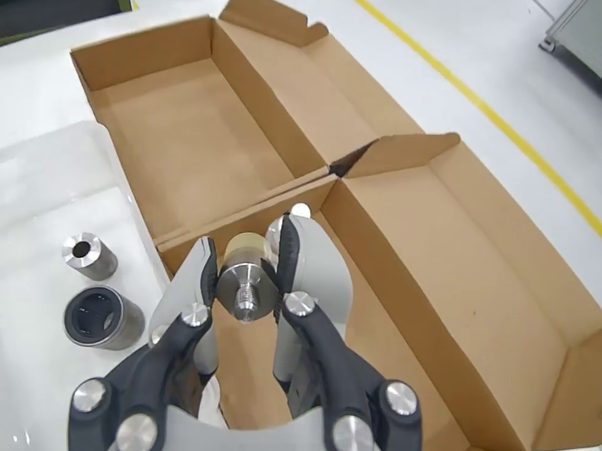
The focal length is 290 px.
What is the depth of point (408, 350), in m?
0.321
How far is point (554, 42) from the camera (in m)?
1.903
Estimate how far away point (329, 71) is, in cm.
52.5
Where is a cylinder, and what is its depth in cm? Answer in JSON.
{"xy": [84, 251], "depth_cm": 29.3}
